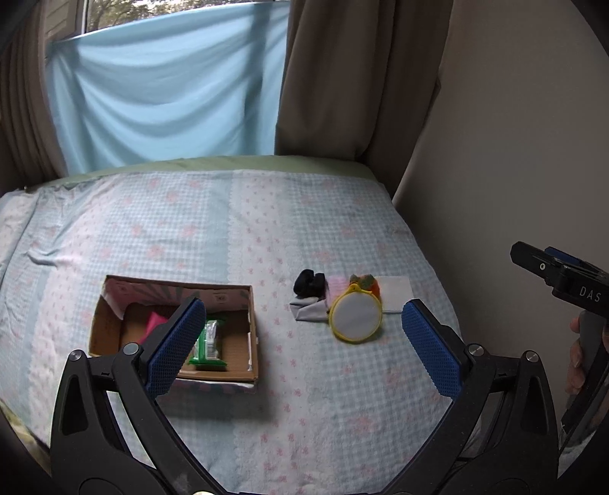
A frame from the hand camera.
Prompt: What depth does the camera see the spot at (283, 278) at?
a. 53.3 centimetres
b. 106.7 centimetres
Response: a

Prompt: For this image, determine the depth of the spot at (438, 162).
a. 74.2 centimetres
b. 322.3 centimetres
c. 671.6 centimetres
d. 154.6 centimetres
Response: a

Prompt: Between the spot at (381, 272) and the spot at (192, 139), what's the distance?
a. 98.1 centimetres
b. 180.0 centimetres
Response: a

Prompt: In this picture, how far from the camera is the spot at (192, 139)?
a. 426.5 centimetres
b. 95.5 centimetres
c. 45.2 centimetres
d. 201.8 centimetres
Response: b

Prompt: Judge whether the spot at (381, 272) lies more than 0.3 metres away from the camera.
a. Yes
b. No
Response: a

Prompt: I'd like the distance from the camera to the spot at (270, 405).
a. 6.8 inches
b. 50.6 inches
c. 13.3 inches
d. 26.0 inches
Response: c

